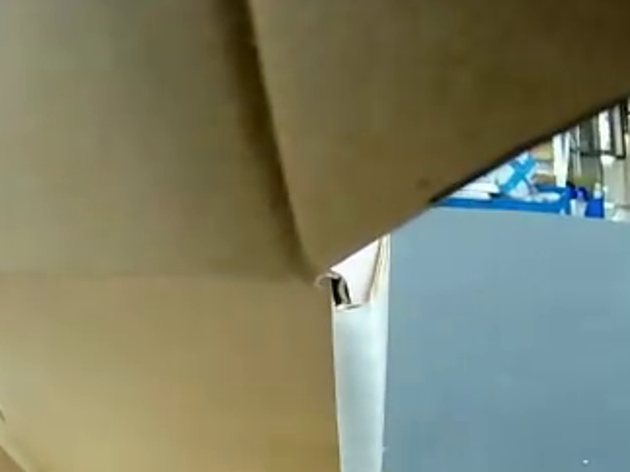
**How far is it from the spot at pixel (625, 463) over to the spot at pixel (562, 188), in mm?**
2479 mm

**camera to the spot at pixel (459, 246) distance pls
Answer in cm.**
48.3 cm

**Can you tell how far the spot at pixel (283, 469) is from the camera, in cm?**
10.7 cm

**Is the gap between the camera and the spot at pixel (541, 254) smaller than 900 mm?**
Yes

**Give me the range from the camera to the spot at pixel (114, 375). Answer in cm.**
11.7 cm

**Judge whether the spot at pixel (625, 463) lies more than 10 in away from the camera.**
No

